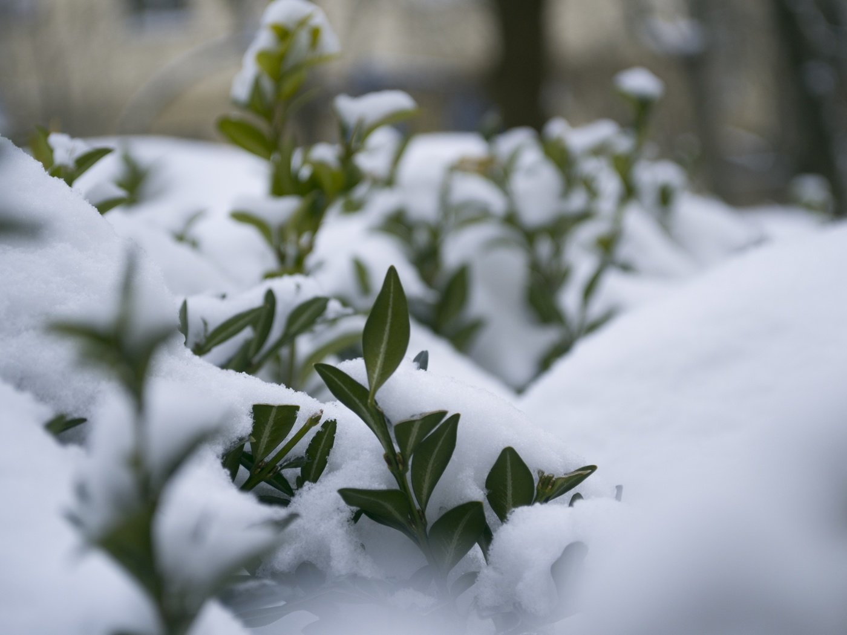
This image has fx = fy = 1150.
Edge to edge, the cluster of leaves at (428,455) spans 0.05 metres.
